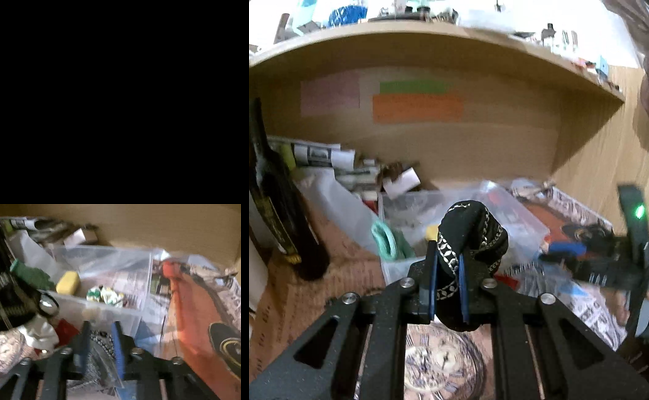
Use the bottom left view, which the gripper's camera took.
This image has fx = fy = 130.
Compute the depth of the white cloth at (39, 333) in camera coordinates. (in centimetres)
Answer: 17.7
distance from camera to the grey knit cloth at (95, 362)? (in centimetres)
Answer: 15.8
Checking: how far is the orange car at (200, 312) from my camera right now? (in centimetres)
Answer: 23.2
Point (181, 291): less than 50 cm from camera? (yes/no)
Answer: yes
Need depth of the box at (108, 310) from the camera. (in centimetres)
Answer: 15.6
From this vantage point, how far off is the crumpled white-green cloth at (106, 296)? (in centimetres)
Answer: 23.9
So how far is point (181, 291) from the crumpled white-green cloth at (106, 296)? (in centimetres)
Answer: 16.7
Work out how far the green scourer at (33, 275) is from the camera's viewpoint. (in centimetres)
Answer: 22.3
